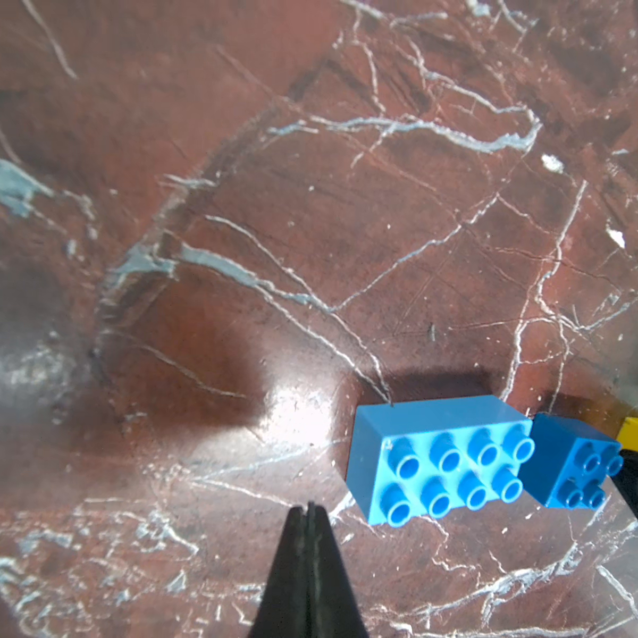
### How long is the blue brick located at (x=438, y=455), measured along its longest visible side?
A) 0.306m
B) 0.067m
C) 0.143m
D) 0.653m
B)

### What's the depth of the blue brick located at (x=438, y=455) in this frame?
A) 0.115m
B) 0.061m
A)

